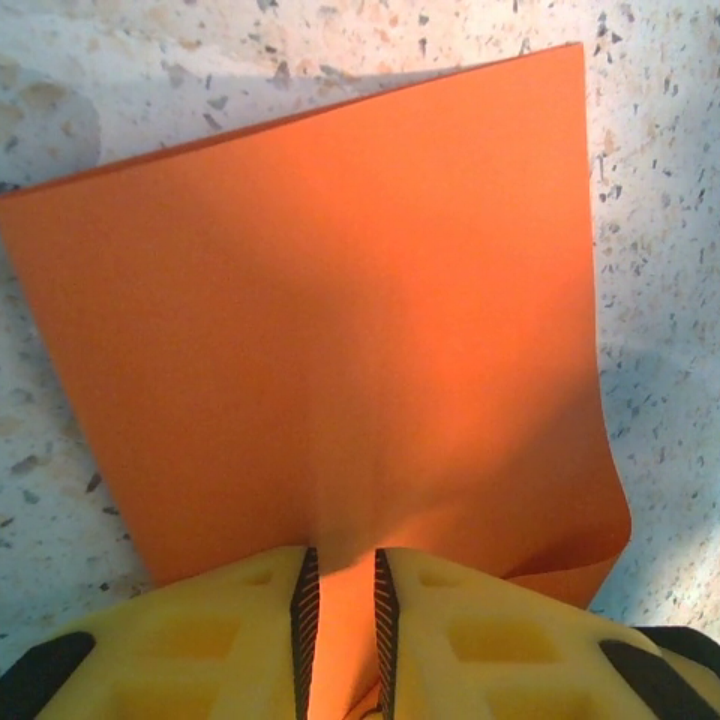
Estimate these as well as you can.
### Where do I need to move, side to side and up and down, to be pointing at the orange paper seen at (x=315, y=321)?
4mm to the left, 40mm up

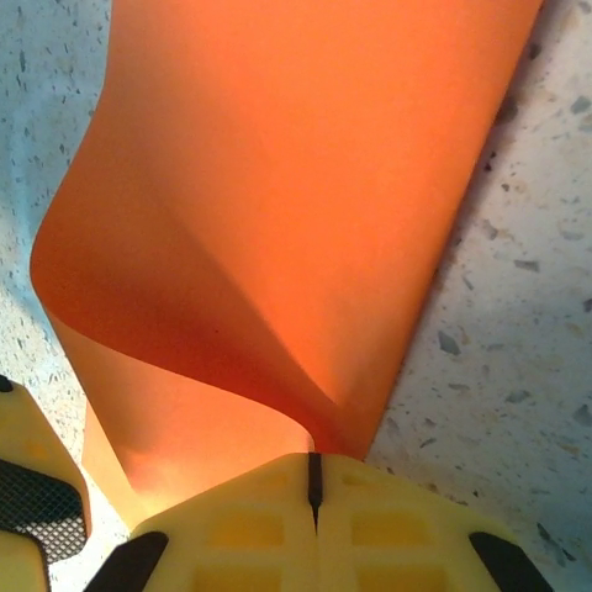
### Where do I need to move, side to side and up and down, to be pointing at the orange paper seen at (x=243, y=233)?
15mm to the left, 41mm up

